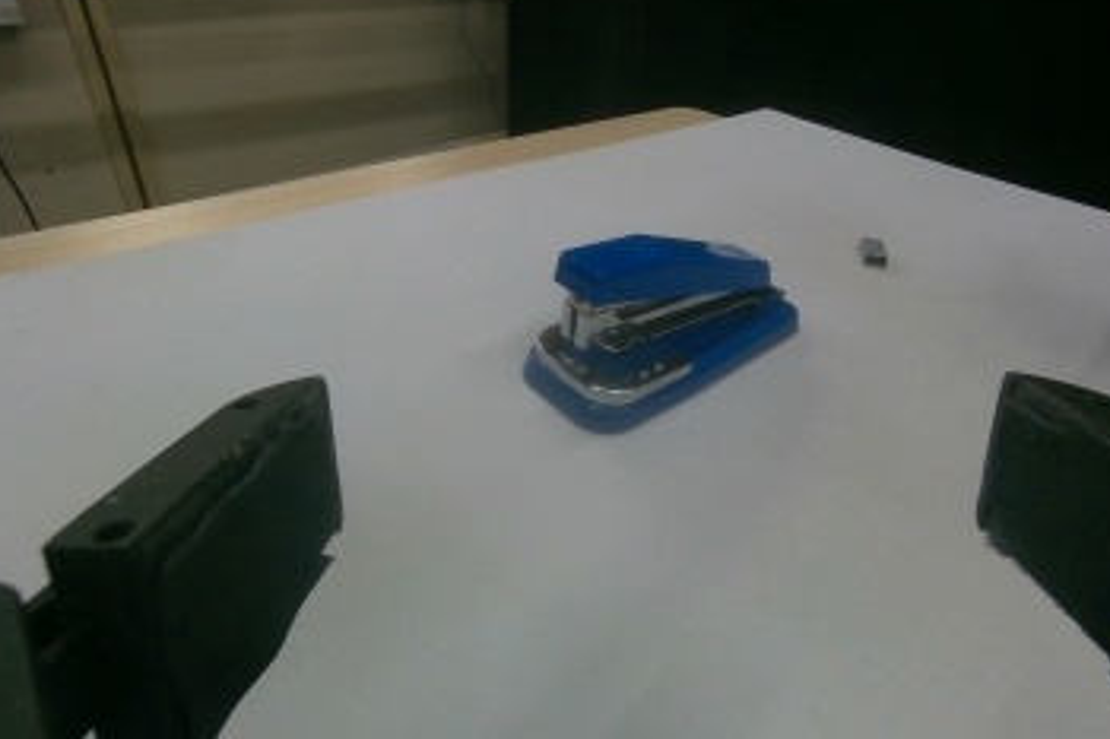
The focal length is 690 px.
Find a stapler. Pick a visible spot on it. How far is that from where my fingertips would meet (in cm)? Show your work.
Where the fingertips would meet: pixel (645, 404), depth ≈ 11.4 cm
Stapler: pixel (677, 312), depth ≈ 28.9 cm
Forward = object depth - fingertip depth = 28.9 - 11.4 = 17.5 cm
Right of the fingertips ≈ 2.8 cm
Down from the fingertips ≈ -2.7 cm
Total distance = √(forward² + right² + down²) = √(17.5² + 2.8² + (-2.7)²) = 17.9 cm
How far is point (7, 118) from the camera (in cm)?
110.4
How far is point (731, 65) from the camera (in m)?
1.06
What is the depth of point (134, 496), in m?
0.06
